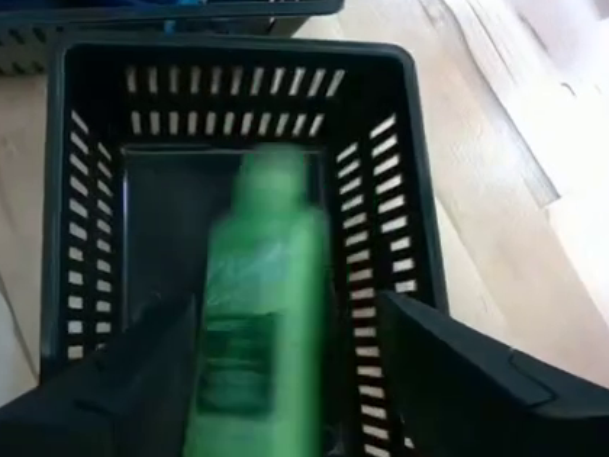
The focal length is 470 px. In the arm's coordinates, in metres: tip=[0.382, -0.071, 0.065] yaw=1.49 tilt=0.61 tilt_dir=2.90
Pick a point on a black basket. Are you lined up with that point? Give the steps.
Black basket: at (232, 81)
Where the gripper would land if lowered straight down: (276, 325)
Offset right in the picture ≈ -0.013 m
Offset up in the picture ≈ 0.078 m
Picture right, in the arm's axes = (cos(yaw), sin(yaw)) = (cos(1.49), sin(1.49)) = (0.081, 0.997)
Picture up, in the arm's axes = (-sin(yaw), cos(yaw)) = (-0.997, 0.081)
Move = offset right * picture right + offset up * picture up = -0.013 * (0.081, 0.997) + 0.078 * (-0.997, 0.081) = (-0.079, -0.007) m
Goal = tip + move = (0.382, -0.071) + (-0.079, -0.007) = (0.303, -0.078) m
Length of the move = sqrt((-0.079)^2 + (-0.007)^2) = 0.079 m
Lined up (within 0.02 m)? 0.079 >= 0.02, so no
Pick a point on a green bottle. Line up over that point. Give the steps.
Green bottle: at (257, 328)
Where the gripper would land if lowered straight down: (276, 325)
Offset right in the picture ≈ -0.005 m
Offset up in the picture ≈ 0.000 m
Picture right, in the arm's axes = (cos(yaw), sin(yaw)) = (cos(1.49), sin(1.49)) = (0.081, 0.997)
Picture up, in the arm's axes = (-sin(yaw), cos(yaw)) = (-0.997, 0.081)
Move = offset right * picture right + offset up * picture up = -0.005 * (0.081, 0.997) + 0.000 * (-0.997, 0.081) = (0.000, -0.005) m
Goal = tip + move = (0.382, -0.071) + (0.000, -0.005) = (0.382, -0.076) m
Length of the move = sqrt(0.000^2 + (-0.005)^2) = 0.005 m
Lined up before the move (within 0.02 m)? 0.005 < 0.02, so yes
